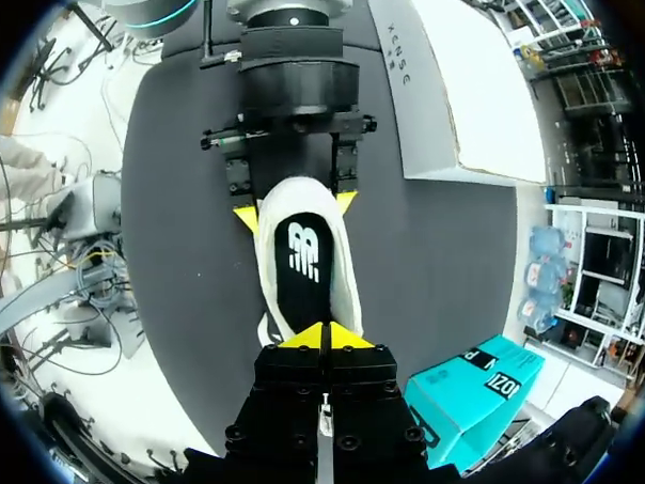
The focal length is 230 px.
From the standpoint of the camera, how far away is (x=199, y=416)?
25.8 centimetres

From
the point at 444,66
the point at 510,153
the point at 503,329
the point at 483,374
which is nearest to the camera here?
the point at 444,66

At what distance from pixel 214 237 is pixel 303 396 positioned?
217 millimetres

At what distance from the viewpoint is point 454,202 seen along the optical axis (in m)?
0.31

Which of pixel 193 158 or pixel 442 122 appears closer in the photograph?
pixel 442 122

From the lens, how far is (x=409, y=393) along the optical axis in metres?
0.32

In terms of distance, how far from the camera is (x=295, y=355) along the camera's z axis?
83 mm

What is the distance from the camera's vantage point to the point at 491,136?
0.20m

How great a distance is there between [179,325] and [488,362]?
20.93 inches

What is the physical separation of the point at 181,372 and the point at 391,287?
33.6 cm

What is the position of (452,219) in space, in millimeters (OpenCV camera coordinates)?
(202, -35, 311)

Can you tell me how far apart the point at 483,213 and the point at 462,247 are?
0.08 metres

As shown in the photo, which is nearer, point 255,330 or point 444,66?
point 444,66

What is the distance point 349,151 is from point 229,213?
148 mm

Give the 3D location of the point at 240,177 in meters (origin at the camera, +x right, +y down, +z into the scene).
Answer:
(-0.070, -0.055, 0.179)

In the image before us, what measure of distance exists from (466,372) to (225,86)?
590 millimetres

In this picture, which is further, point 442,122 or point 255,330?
point 255,330

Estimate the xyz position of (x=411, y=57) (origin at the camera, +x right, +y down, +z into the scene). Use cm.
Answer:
(11.3, -23.9, 20.2)

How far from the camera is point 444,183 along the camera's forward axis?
300mm

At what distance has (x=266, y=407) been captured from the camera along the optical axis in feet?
0.20

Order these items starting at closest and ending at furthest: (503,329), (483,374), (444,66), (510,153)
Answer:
(444,66)
(510,153)
(483,374)
(503,329)

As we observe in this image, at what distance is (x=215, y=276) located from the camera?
24.5 centimetres

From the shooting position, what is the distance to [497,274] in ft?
1.17
